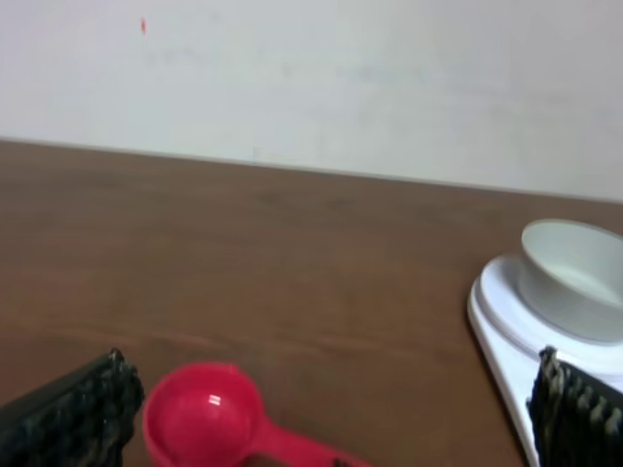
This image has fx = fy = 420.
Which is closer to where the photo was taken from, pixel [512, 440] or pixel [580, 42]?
pixel [512, 440]
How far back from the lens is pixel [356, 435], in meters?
0.267m
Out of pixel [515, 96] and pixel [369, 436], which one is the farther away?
pixel [515, 96]
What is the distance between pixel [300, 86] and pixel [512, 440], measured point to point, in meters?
0.472m
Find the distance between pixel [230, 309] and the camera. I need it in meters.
0.354m
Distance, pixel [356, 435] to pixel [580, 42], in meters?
0.568m
